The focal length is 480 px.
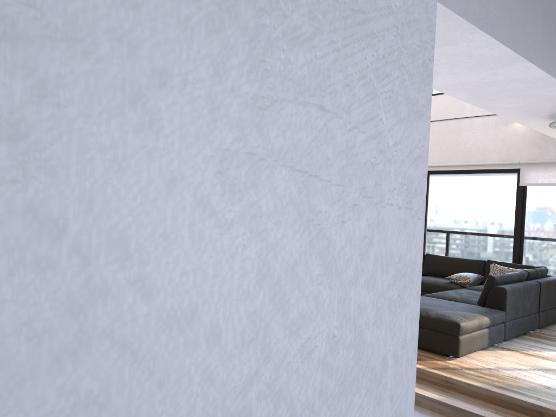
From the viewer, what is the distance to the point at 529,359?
4480 mm

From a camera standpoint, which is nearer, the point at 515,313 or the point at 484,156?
the point at 515,313

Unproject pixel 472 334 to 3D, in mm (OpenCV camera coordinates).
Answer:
(1806, 1100, 4479)

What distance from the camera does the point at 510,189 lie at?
7202mm

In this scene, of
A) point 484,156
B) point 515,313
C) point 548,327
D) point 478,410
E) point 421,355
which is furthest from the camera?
point 484,156

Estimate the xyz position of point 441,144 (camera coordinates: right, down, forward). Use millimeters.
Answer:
(2700, -1183, 7940)

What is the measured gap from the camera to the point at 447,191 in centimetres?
793

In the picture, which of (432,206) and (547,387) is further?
(432,206)

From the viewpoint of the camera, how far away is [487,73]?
251 centimetres

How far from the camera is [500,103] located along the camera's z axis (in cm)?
316

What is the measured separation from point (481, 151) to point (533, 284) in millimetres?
2638

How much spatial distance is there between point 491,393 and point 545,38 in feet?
8.38

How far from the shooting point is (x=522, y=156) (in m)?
7.01

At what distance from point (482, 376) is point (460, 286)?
9.00 ft

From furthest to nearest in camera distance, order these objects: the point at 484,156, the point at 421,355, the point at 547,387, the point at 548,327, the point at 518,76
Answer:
the point at 484,156, the point at 548,327, the point at 421,355, the point at 547,387, the point at 518,76

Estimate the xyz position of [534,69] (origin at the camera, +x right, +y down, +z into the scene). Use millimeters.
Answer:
(1286, -734, 2419)

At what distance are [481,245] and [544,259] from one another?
0.92m

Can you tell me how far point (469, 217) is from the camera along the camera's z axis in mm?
7652

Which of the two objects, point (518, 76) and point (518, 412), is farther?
point (518, 412)

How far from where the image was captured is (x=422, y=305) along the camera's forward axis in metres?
4.87

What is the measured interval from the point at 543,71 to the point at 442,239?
229 inches

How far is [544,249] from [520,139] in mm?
1628

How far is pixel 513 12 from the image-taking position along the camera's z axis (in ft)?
7.05
